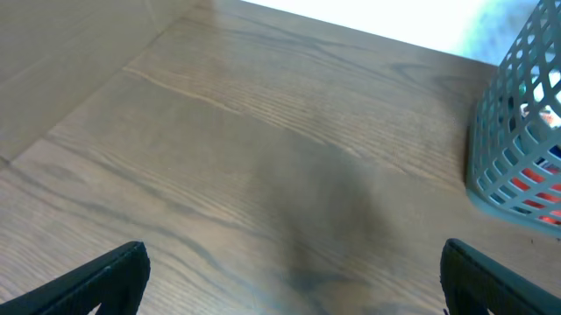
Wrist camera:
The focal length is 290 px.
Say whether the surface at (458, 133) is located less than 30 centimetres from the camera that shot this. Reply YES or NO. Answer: NO
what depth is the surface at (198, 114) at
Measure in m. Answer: 0.52 metres
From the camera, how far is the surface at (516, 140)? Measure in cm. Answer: 32 centimetres
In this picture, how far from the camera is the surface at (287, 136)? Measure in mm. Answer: 491 millimetres
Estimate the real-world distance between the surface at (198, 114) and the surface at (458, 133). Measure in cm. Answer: 47 centimetres
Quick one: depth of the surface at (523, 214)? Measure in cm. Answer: 37 centimetres
